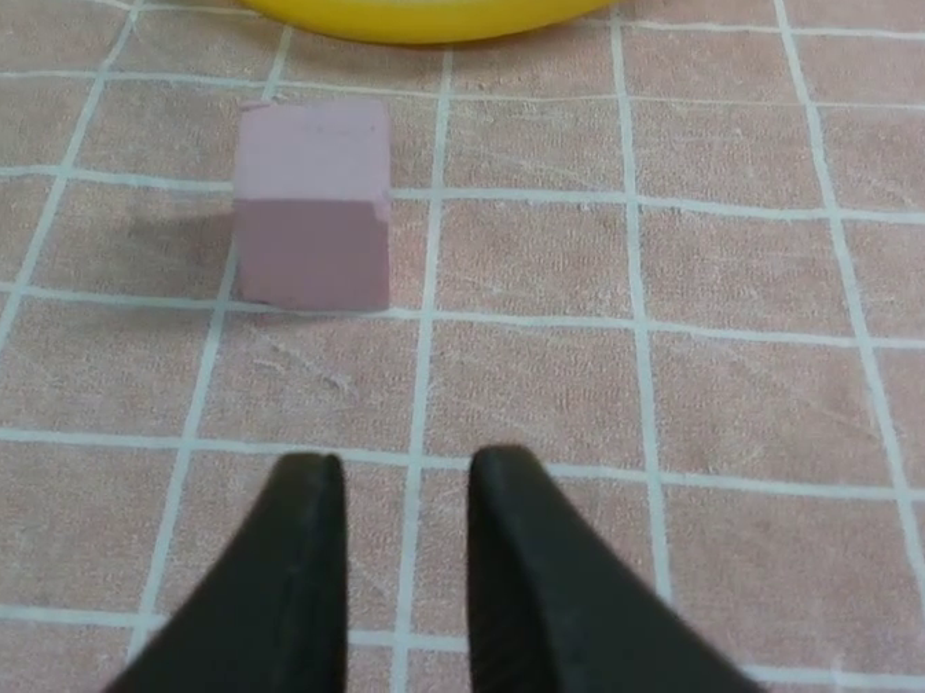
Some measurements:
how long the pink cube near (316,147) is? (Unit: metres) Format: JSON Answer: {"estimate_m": 0.047}
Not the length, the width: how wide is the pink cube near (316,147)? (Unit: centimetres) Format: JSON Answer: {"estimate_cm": 3.4}
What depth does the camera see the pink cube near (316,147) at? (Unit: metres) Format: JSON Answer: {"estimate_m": 0.278}
